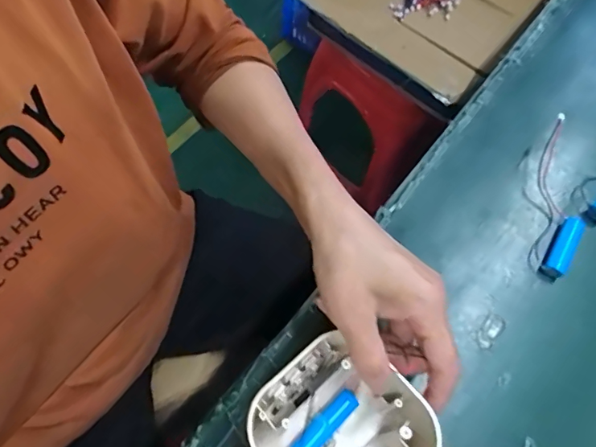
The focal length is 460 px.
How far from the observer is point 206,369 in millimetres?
570

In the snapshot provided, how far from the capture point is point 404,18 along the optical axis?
662mm

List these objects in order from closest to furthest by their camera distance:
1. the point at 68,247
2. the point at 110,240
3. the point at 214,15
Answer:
the point at 68,247
the point at 110,240
the point at 214,15

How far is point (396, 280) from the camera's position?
261 millimetres

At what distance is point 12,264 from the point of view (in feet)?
0.755

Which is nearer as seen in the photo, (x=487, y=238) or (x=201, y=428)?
(x=201, y=428)

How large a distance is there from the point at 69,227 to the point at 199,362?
1.174 ft

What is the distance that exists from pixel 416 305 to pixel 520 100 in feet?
0.888

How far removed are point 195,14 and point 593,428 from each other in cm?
38.6

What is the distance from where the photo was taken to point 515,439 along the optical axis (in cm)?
31.6

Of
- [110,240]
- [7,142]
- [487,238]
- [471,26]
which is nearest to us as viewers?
[7,142]

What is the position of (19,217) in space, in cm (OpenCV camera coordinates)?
(-13.6, -0.3, 22.1)

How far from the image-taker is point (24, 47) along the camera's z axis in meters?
0.198

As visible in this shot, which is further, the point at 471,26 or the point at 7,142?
the point at 471,26

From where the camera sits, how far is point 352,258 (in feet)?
0.862

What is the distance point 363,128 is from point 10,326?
0.728 m

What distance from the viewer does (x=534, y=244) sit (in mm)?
372

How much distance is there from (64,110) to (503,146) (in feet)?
1.154

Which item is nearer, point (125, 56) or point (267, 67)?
point (125, 56)

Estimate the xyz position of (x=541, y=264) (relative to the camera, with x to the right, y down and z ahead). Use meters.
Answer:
(0.185, 0.030, 0.355)

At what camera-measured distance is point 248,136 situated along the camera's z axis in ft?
1.087

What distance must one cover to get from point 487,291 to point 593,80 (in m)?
0.248

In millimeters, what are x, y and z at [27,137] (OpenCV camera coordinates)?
(-124, -40, 204)
